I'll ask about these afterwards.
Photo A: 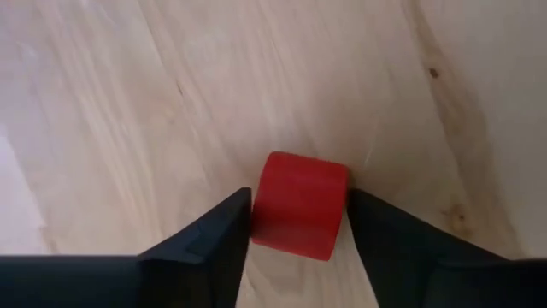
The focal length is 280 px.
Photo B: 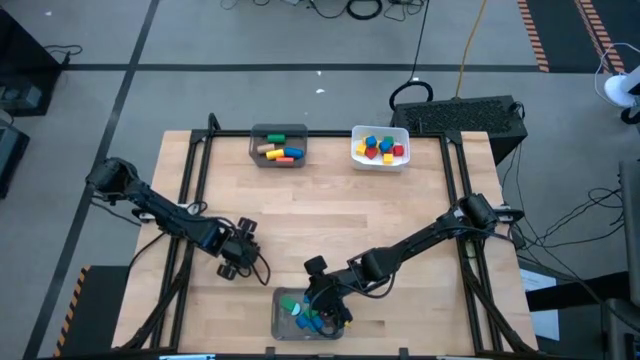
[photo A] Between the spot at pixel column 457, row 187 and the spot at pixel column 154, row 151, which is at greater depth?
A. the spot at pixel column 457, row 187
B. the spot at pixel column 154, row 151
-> B
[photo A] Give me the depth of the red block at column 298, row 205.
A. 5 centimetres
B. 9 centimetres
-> B
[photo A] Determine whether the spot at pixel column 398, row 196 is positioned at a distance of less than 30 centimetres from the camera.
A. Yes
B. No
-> A
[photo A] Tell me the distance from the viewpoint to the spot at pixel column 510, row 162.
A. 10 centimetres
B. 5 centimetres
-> A
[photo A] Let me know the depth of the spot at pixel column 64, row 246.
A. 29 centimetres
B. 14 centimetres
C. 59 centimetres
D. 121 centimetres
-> B
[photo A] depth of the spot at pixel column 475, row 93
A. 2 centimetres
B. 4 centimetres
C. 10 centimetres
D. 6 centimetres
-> C
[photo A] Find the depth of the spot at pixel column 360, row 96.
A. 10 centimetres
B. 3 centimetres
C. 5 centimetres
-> A
